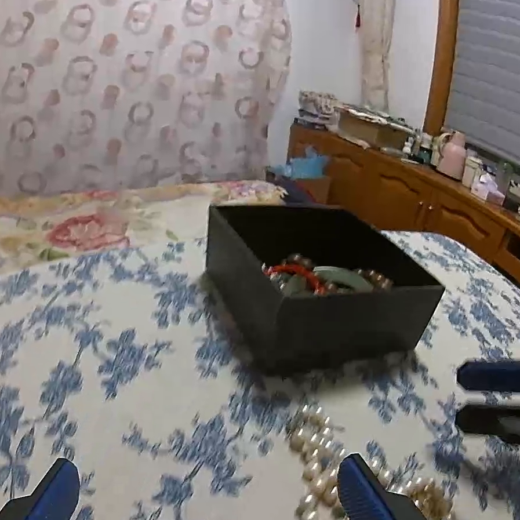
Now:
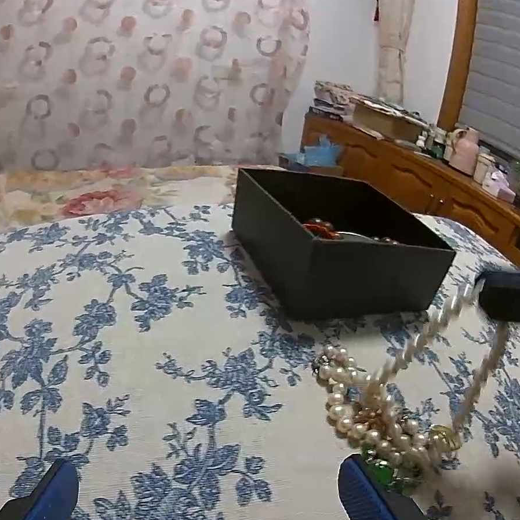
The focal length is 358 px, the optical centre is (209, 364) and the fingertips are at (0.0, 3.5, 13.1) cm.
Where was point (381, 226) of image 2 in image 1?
[363, 258]
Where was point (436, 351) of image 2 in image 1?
[423, 395]
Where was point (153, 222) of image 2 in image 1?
[125, 266]
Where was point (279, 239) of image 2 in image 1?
[249, 289]
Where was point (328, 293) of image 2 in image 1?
[302, 347]
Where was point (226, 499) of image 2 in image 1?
out of view
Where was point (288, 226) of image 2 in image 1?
[258, 277]
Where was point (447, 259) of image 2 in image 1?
[435, 296]
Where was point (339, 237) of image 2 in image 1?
[315, 282]
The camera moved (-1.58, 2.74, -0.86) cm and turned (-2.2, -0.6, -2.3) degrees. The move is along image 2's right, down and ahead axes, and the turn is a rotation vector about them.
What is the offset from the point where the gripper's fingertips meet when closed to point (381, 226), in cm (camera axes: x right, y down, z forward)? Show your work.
Match in image 1: (363, 258)
Lens distortion: too large to triangulate
Depth by eye: about 26.9 cm
Right of the camera: about 14.9 cm
Down from the camera: about -12.0 cm
Offset = (right, down, depth) - fingertips = (14.9, -12.0, 26.9) - (0.0, 3.5, 13.1) = (14.9, -15.5, 13.8) cm
Would closing now pinch that exact spot? no
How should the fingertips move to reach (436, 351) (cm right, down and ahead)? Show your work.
Match in image 1: (423, 395)
Lens distortion: too large to triangulate
Depth by eye: about 21.0 cm
Right of the camera: about 15.6 cm
Down from the camera: about -0.9 cm
Offset = (right, down, depth) - fingertips = (15.6, -0.9, 21.0) - (0.0, 3.5, 13.1) = (15.6, -4.4, 7.9) cm
Would closing now pinch that exact spot? no
